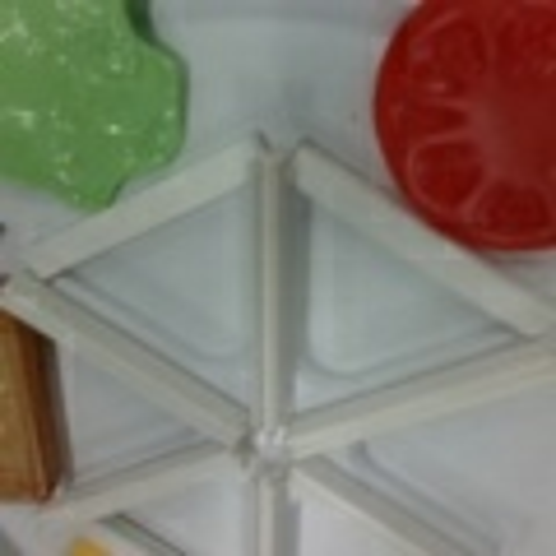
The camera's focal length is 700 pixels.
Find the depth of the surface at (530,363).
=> 7.3 inches
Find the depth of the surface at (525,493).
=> 8.5 inches
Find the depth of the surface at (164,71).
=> 7.1 inches
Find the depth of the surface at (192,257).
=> 8.1 inches
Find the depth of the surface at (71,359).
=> 9.4 inches
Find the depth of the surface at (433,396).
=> 7.5 inches
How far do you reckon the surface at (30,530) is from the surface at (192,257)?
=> 5.3 inches
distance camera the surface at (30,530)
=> 10.5 inches
